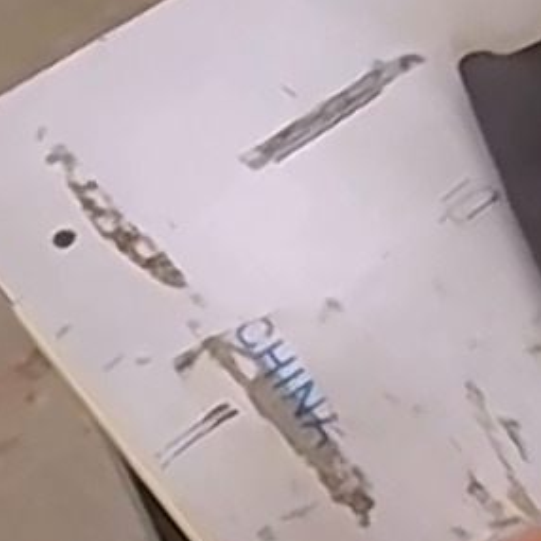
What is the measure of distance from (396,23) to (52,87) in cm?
13.5

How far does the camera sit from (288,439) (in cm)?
44.0

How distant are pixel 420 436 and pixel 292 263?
8.0 centimetres

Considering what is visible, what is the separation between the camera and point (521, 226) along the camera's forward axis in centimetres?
47.2

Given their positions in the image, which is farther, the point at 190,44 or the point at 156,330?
the point at 190,44

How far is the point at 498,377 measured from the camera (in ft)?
1.450

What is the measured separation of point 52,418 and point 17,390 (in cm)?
4.8

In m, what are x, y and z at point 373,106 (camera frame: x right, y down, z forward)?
(0.039, -0.062, 0.511)

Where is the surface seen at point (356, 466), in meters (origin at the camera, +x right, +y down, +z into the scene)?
(0.028, 0.062, 0.433)

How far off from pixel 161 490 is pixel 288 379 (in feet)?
0.178

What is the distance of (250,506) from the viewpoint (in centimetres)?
43.0

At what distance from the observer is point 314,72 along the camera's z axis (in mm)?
518

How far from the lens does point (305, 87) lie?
0.515 metres

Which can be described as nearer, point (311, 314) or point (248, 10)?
point (311, 314)

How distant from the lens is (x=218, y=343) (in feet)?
1.516

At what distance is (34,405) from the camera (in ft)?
4.386

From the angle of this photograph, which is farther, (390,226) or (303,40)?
(303,40)

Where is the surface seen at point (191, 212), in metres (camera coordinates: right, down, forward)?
(-0.028, -0.021, 0.495)

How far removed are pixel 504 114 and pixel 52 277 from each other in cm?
17.2

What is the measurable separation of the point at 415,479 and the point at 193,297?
102 mm

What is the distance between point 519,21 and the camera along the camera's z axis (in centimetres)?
51.7
